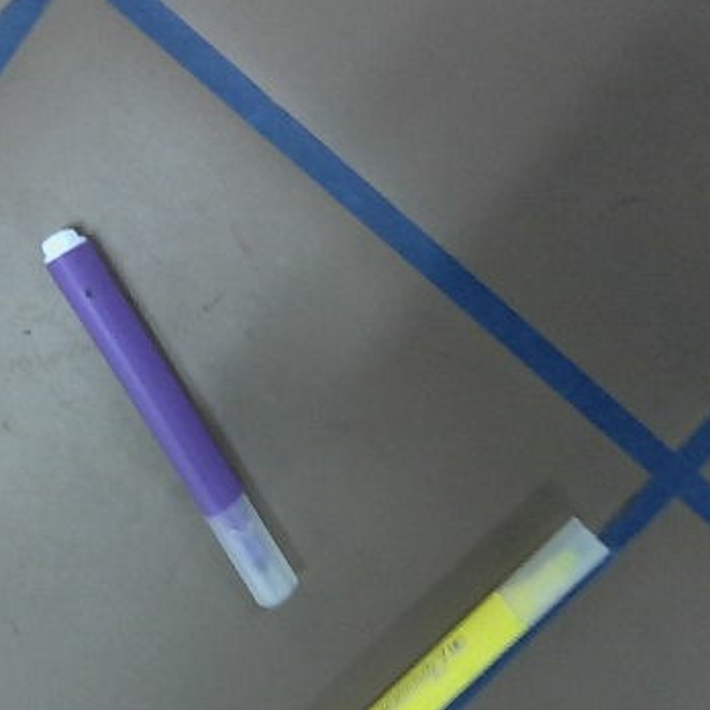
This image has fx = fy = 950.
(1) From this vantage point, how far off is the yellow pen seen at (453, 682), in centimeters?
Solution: around 31cm
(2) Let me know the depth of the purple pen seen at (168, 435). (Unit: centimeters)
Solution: around 29cm
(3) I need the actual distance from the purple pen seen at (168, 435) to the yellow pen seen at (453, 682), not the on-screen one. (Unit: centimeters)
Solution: around 12cm
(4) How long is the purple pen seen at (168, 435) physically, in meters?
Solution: around 0.14m
